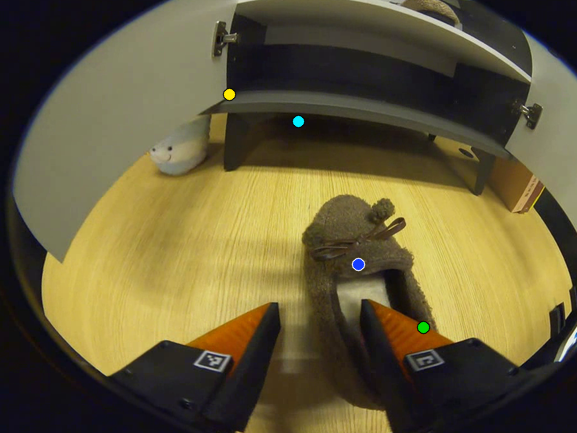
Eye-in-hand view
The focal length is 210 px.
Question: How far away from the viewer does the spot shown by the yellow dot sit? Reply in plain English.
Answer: About 24.7cm from the camera.

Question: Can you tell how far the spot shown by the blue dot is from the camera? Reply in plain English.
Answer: I'd estimate 14.5cm.

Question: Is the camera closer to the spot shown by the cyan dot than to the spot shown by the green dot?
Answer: no

